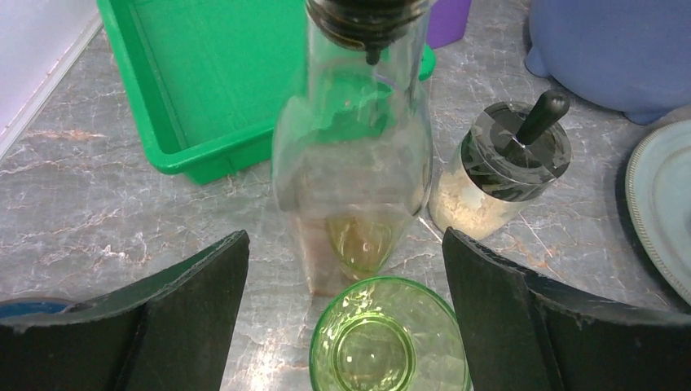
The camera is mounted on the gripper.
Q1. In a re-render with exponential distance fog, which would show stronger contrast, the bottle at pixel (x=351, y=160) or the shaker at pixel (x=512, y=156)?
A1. The bottle.

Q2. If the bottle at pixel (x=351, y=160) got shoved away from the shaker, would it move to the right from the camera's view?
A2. No.

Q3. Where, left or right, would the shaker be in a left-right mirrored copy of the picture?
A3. Left.

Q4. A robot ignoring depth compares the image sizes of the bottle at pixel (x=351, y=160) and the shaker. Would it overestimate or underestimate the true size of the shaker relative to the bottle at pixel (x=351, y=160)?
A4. Underestimate.

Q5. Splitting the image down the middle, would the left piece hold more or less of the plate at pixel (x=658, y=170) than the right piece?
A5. Less.

